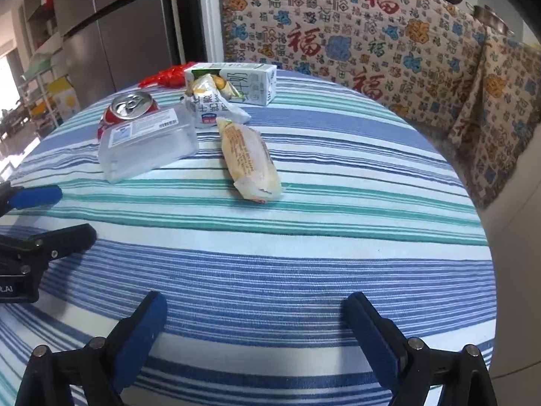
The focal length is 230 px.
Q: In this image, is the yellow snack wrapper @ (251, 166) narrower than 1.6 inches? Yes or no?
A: yes
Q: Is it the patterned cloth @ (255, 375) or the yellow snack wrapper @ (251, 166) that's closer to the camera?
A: the patterned cloth
